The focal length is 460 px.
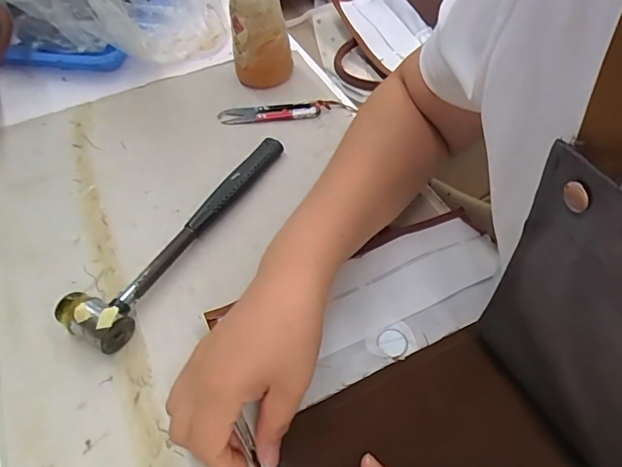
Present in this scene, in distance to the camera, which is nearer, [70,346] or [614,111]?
[614,111]

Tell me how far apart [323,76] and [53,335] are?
0.383 metres

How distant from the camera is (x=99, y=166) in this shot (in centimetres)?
47.6

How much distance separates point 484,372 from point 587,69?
0.199 m

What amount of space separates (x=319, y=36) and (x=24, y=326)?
0.475 metres

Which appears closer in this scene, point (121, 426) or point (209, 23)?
point (121, 426)

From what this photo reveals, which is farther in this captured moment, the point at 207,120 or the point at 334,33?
the point at 334,33

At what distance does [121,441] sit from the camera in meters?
0.316

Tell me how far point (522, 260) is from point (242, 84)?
0.391 metres

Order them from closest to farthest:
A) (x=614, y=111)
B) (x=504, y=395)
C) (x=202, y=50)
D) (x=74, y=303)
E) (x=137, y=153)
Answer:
1. (x=614, y=111)
2. (x=504, y=395)
3. (x=74, y=303)
4. (x=137, y=153)
5. (x=202, y=50)

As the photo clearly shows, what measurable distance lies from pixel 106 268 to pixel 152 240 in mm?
44

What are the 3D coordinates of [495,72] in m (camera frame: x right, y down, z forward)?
(0.099, -0.087, 0.242)

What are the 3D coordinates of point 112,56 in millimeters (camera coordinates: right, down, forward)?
(-229, -205, 545)

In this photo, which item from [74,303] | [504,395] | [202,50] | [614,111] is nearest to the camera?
[614,111]

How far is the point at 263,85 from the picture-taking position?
1.751ft

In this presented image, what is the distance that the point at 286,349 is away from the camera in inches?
10.66

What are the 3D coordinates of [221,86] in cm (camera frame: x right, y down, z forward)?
(-10.2, -16.8, 53.0)

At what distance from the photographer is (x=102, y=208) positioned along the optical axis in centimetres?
44.1

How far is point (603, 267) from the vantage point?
19.3 cm

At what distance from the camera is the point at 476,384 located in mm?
309

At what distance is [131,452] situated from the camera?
312 mm

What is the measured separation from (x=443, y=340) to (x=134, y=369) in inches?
8.91

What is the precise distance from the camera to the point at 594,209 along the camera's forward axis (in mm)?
197
